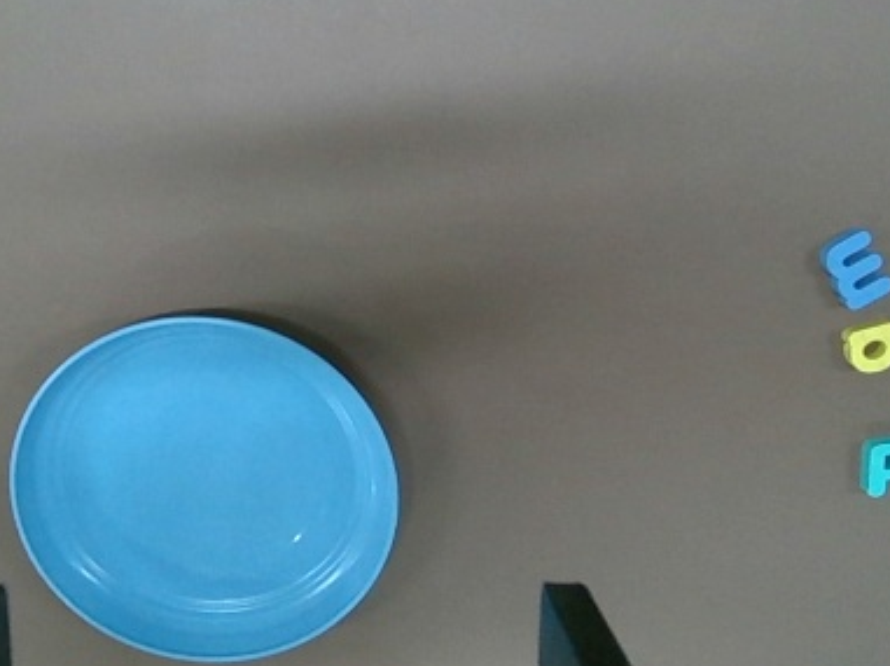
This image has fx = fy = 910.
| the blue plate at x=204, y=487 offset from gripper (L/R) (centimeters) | left 5.9 |
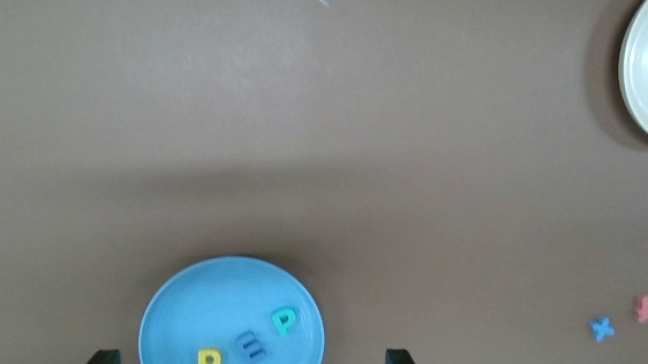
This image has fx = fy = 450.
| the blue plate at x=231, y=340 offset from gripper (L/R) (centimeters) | left 4.8 |
